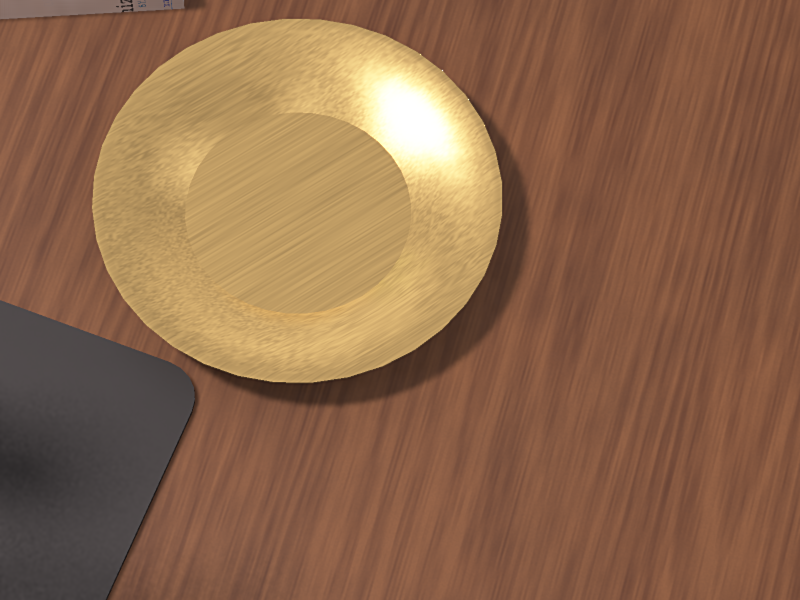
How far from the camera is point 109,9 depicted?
1.00 m

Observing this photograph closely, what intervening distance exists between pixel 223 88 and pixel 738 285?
196 mm

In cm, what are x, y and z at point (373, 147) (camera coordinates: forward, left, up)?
(97.4, 0.9, 5.4)

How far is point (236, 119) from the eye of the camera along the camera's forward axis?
0.98m

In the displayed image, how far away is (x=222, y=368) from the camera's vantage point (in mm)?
922

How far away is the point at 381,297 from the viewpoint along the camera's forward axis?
3.100 ft

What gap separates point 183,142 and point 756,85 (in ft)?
0.69

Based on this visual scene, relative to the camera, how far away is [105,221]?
94.6 cm

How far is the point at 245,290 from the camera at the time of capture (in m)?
0.95

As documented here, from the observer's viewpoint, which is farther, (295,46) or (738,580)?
(295,46)

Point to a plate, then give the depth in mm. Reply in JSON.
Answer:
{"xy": [297, 200], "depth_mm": 964}

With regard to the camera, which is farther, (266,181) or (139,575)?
(266,181)

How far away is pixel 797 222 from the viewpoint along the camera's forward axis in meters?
0.97

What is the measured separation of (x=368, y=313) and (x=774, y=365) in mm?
142

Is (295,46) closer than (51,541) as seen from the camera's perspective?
No

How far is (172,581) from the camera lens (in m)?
0.91

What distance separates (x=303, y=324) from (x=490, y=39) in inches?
5.37

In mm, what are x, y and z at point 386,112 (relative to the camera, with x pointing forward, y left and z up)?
(974, 5, 67)
